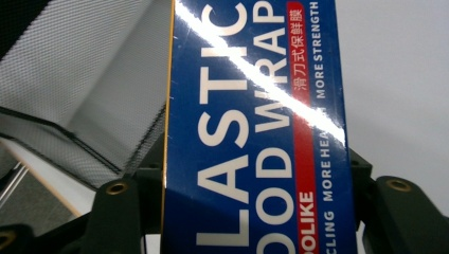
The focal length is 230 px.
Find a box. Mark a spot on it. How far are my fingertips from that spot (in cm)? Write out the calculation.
Where the fingertips would meet: at (242, 140), depth ≈ 11.2 cm
Box: at (257, 198), depth ≈ 6.8 cm
Forward = object depth - fingertip depth = 6.8 - 11.2 = -4.4 cm
Right of the fingertips ≈ 0.1 cm
Down from the fingertips ≈ 1.5 cm
Total distance = √(forward² + right² + down²) = √((-4.4)² + 0.1² + 1.5²) = 4.6 cm
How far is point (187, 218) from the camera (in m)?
0.068
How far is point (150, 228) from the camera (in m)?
0.075
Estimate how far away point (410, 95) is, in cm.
23.2
